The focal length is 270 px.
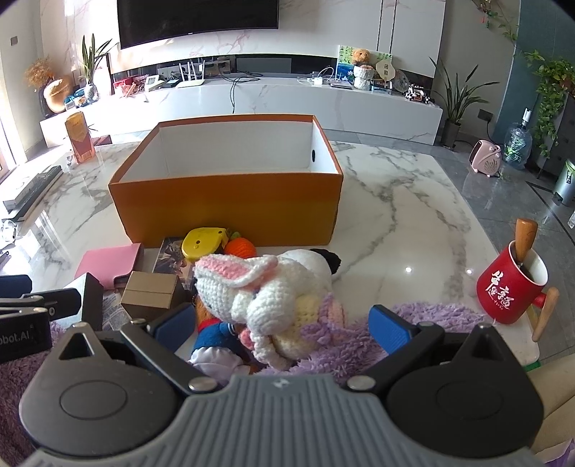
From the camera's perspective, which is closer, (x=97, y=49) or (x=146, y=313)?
(x=146, y=313)

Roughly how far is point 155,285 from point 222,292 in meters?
0.108

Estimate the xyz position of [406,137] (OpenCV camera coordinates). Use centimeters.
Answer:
(88.9, -75.9, 168.9)

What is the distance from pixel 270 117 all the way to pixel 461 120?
7.128 ft

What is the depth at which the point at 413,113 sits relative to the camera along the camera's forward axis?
1.555m

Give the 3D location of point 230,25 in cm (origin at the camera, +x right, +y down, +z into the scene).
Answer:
(-34.4, -142.3, 131.3)

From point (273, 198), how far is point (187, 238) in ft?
0.384

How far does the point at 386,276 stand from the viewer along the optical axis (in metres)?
0.342

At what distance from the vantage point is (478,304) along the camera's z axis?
0.305 meters

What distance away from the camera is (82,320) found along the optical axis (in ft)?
0.714

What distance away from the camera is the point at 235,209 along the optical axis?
0.323 meters

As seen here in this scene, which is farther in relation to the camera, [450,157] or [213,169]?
[450,157]

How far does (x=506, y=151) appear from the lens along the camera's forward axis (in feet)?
5.552

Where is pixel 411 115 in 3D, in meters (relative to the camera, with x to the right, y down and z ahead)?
(0.891, -0.881, 1.572)

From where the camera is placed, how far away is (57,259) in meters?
0.336

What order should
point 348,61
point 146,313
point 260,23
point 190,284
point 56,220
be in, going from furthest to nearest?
point 348,61, point 260,23, point 56,220, point 190,284, point 146,313

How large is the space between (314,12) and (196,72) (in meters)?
0.938

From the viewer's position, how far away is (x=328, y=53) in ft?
5.000

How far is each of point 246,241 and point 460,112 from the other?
2056mm

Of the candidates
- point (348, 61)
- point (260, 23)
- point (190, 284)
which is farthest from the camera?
point (348, 61)

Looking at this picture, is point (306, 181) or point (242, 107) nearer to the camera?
point (306, 181)

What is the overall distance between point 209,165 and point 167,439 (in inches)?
20.30

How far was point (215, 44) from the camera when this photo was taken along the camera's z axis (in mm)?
1486
